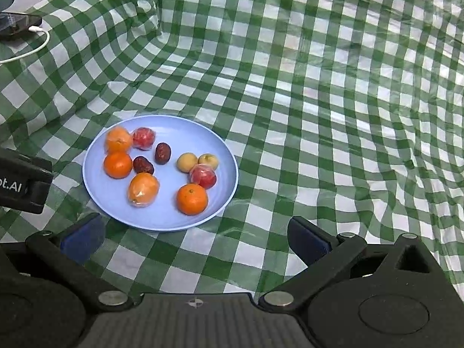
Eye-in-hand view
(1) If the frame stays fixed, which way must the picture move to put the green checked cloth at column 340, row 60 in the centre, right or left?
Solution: Left.
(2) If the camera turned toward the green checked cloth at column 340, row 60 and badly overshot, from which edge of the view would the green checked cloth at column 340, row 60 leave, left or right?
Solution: Left.
